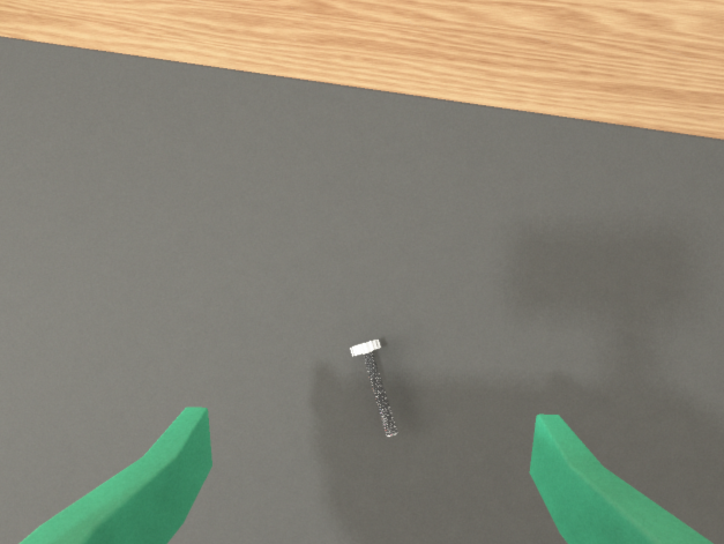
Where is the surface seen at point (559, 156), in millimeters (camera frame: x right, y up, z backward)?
(91, 53, -217)

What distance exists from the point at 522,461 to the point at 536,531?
0.029 m

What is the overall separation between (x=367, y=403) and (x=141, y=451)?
11.7cm

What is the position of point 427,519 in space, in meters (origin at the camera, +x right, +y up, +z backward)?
(0.029, -0.109, -0.206)

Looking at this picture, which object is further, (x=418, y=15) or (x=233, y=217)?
(x=418, y=15)

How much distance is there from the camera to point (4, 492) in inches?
9.51

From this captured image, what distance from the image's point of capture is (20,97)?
0.890ft

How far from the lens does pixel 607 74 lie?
1008 mm

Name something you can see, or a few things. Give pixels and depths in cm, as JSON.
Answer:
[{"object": "bolt", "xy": [377, 384], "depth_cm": 20.8}]

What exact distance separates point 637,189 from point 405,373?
133mm

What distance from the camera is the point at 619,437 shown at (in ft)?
0.650

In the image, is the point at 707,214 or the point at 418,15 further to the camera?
the point at 418,15

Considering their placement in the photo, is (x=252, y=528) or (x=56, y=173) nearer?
(x=252, y=528)

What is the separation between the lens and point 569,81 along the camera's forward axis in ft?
3.344

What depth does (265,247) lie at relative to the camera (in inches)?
9.25

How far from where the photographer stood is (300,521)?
8.47 inches

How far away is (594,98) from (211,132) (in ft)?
3.275

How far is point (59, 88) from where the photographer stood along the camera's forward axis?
0.878 ft
